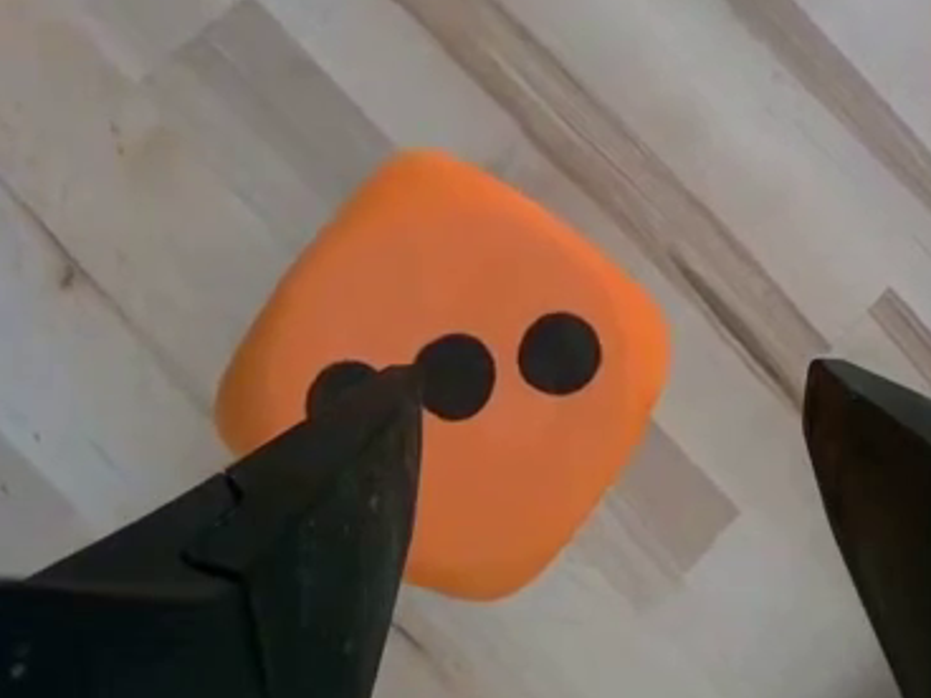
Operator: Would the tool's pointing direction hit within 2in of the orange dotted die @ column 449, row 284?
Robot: yes
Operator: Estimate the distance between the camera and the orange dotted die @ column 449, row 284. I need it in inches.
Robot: I'd say 6.6in.
